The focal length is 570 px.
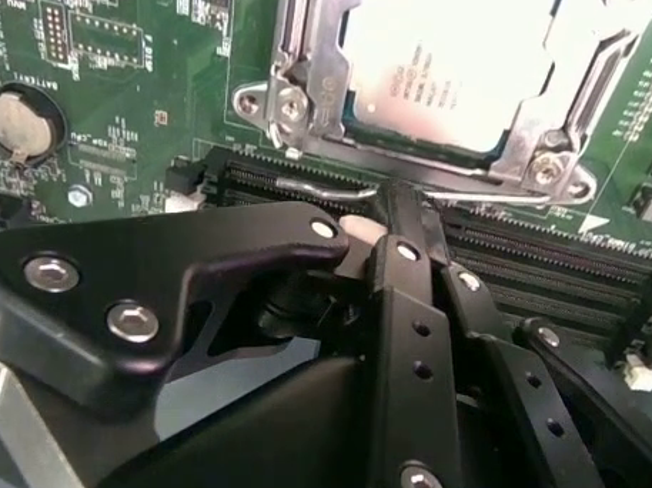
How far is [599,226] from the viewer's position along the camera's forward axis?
0.532 feet

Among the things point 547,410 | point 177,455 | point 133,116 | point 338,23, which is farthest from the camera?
point 133,116

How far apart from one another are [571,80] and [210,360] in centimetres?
10.5

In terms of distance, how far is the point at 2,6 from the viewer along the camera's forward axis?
0.157 m

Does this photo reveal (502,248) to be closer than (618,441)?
No

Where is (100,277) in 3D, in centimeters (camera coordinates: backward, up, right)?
(-7.6, -0.4, -2.9)

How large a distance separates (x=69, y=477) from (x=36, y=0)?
138mm

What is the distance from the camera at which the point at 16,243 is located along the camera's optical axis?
74 millimetres

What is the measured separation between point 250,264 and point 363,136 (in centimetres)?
7.0

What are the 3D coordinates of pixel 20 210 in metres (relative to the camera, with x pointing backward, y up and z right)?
(-0.198, 0.011, -0.104)

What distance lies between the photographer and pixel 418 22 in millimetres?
131

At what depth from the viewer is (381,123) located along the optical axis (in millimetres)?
148

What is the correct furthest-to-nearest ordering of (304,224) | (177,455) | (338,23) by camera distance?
(338,23) → (304,224) → (177,455)

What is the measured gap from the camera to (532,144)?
143mm

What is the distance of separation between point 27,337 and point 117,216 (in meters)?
0.133

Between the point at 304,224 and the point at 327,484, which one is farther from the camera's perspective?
the point at 304,224

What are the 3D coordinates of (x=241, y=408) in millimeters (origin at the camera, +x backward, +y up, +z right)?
(-73, -21, -11)

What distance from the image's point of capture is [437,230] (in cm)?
14.1

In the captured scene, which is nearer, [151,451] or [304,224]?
[151,451]

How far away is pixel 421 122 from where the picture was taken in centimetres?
14.5

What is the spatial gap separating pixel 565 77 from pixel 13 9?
146 millimetres

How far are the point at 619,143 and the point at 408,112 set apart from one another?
0.190ft

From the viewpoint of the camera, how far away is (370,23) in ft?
0.438
